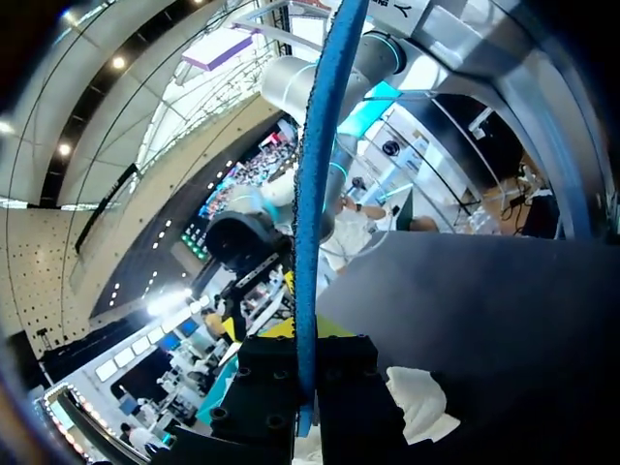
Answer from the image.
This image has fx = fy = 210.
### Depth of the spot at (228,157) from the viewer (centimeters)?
about 578.9 cm

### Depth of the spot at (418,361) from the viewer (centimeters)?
about 25.4 cm

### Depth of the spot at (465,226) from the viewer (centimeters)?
about 147.6 cm

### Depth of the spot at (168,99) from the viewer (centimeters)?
about 328.0 cm

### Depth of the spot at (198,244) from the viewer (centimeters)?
about 618.5 cm

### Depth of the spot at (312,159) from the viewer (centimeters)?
about 5.1 cm

